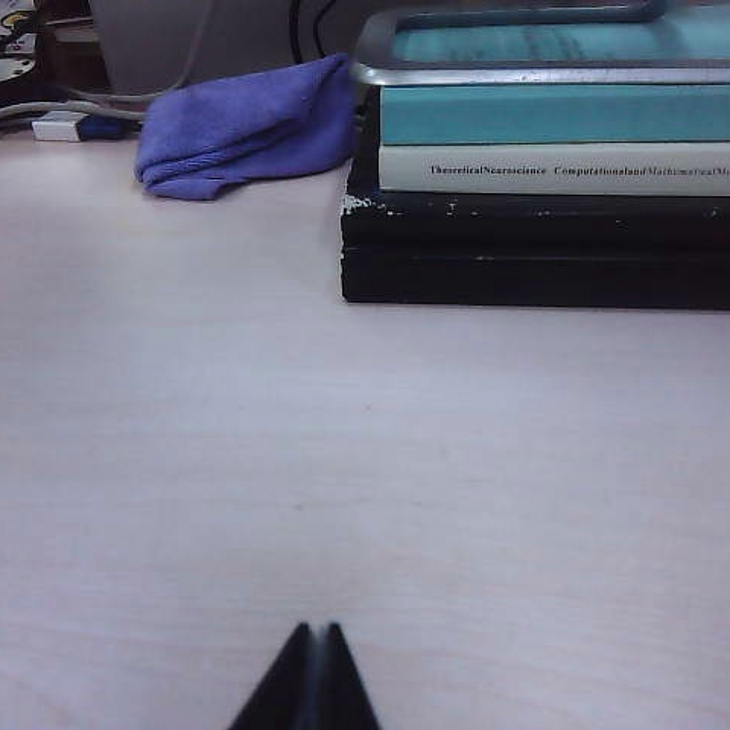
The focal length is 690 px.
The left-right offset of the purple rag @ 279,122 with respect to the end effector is 0.072 metres to the left.
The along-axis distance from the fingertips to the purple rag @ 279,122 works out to 0.438 metres.
